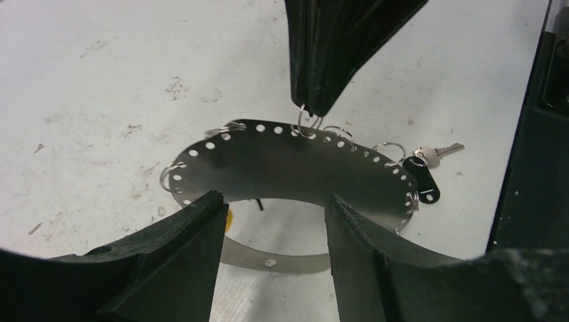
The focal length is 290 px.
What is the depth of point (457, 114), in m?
0.310
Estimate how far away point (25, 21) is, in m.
0.411
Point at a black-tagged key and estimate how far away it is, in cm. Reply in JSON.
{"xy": [413, 164], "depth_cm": 27.7}
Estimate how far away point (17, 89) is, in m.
0.344
